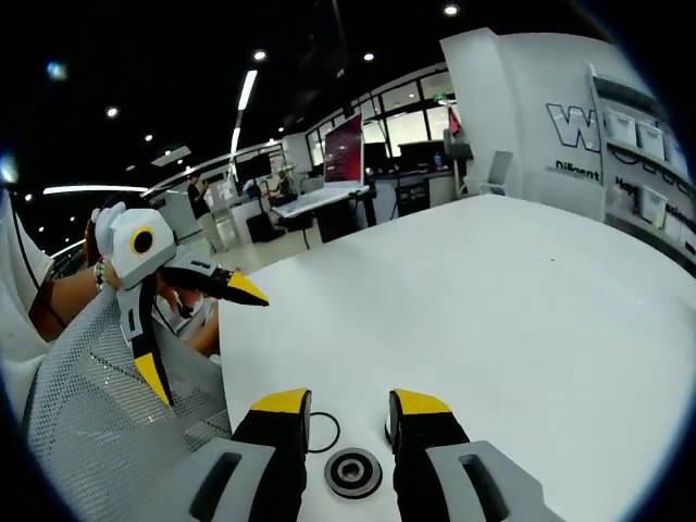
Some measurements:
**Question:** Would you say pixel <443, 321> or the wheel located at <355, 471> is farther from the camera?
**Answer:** pixel <443, 321>

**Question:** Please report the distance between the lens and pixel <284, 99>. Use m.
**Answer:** 3.123

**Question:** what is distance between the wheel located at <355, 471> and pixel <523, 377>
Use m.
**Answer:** 0.185

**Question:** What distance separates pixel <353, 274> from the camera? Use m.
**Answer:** 0.433

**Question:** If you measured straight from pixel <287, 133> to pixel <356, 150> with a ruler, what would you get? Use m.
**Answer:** 5.137

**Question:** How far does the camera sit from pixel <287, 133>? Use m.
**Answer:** 4.482

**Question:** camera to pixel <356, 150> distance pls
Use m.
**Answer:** 0.605

